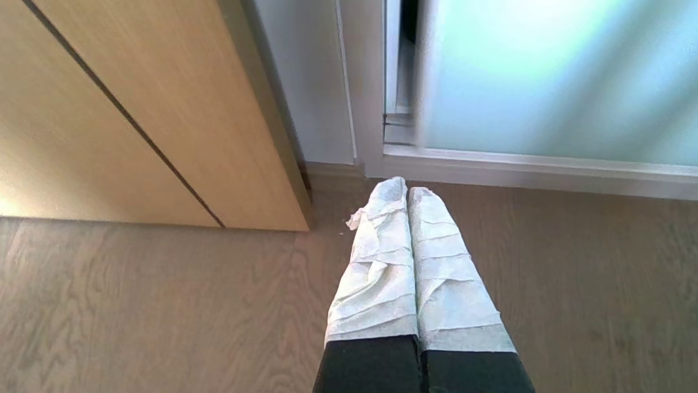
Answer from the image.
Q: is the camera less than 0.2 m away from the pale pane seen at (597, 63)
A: no
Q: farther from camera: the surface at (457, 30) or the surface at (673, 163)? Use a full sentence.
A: Comparing the surface at (673, 163) and the surface at (457, 30), the more distant object is the surface at (673, 163).
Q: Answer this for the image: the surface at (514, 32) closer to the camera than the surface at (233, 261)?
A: yes
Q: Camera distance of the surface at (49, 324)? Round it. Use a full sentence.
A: The camera sees the surface at (49, 324) at a depth of 0.70 m.
